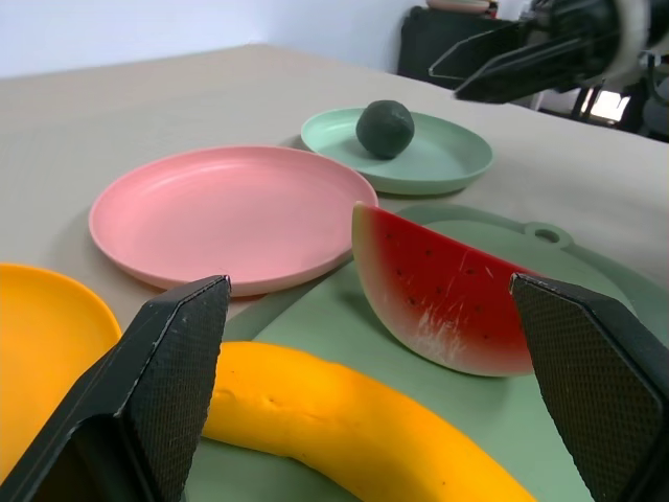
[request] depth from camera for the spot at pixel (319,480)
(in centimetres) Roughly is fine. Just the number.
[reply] 14
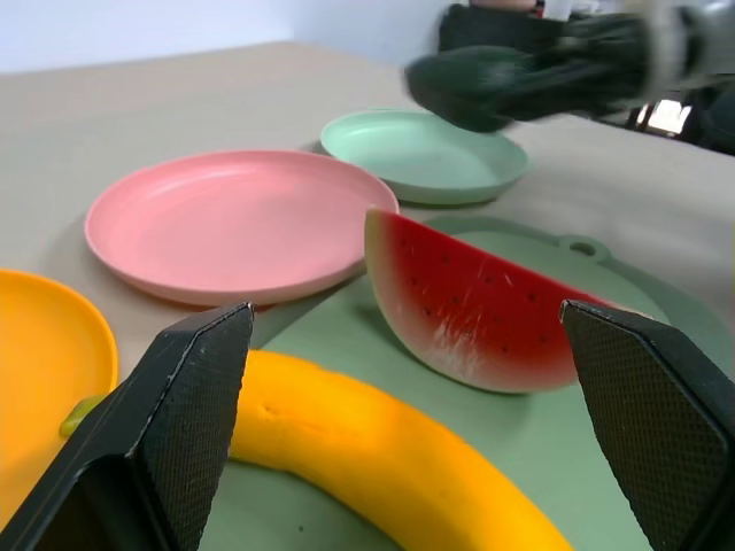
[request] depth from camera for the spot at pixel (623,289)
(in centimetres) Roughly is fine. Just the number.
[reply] 25
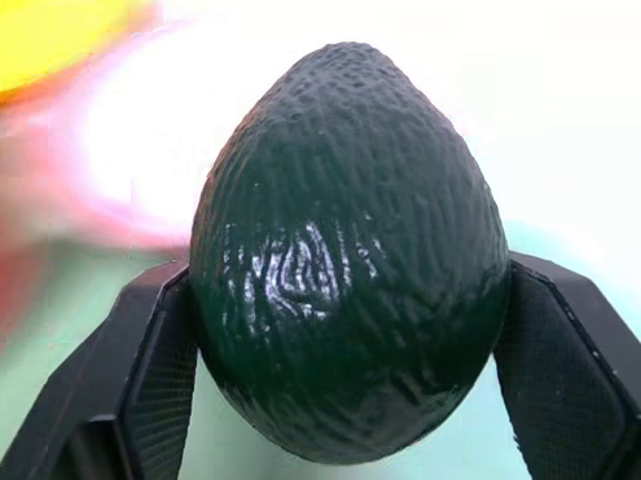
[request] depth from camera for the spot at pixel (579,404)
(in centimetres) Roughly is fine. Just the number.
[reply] 7
